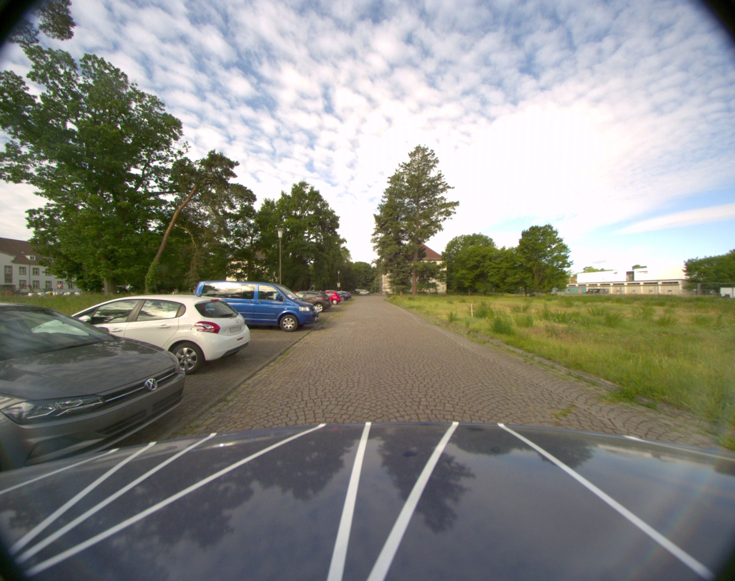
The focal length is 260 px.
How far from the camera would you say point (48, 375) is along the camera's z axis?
2469 millimetres

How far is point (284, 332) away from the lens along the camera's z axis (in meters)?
9.95

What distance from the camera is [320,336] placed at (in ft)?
32.7

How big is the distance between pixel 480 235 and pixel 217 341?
76316mm

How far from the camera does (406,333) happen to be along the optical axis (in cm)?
1001

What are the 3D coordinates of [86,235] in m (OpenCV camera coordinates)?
(-30.75, -6.29, 28.09)

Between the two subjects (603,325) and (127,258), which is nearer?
(603,325)

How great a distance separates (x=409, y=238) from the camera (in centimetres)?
5384

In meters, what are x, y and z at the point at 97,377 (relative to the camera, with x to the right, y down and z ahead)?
(-2.77, 0.86, 2.63)

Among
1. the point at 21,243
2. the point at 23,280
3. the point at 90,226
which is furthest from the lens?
the point at 21,243

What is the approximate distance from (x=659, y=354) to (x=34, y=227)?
7226 centimetres

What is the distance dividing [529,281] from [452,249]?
37.4m

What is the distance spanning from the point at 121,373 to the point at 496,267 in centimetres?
5462

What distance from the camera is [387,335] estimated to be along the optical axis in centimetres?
965

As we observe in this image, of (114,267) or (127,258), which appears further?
(127,258)

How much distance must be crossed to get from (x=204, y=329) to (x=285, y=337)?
15.8 ft

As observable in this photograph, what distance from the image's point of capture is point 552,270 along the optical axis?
3624cm

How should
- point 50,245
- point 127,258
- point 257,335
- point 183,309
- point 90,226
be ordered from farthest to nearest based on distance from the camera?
1. point 50,245
2. point 127,258
3. point 90,226
4. point 257,335
5. point 183,309

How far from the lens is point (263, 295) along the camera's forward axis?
439 inches

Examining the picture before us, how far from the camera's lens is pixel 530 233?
40.5 metres

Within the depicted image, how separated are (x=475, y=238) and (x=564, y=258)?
33.7m

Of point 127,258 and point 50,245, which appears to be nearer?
point 127,258

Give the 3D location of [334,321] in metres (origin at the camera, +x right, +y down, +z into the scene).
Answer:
(-1.91, 1.59, 14.36)
